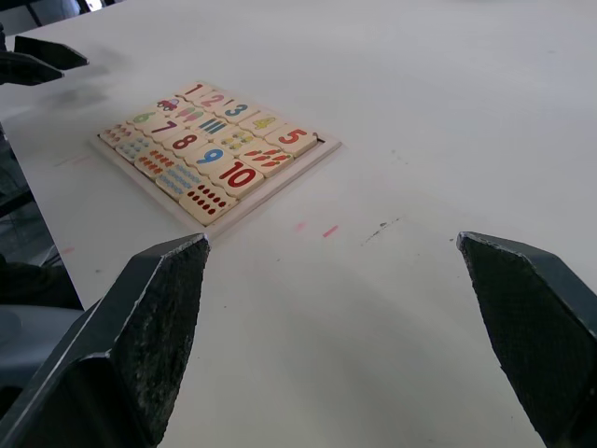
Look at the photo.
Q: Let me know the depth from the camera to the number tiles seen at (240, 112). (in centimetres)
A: 31.9 cm.
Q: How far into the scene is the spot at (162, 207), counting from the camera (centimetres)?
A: 25.3 cm.
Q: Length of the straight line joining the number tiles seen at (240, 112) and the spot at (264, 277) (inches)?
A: 7.0 in.
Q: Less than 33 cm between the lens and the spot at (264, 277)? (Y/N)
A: Y.
